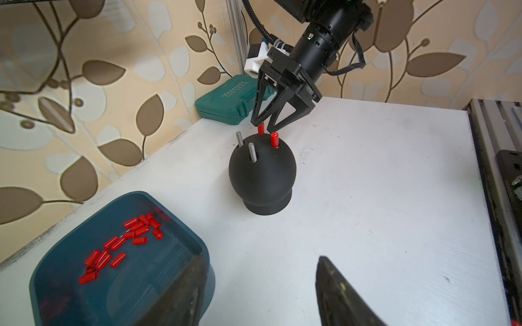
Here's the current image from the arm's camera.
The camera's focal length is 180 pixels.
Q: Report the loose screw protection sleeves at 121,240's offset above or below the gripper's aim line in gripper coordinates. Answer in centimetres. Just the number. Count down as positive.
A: 17
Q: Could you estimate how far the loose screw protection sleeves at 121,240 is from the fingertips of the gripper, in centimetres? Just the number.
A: 35
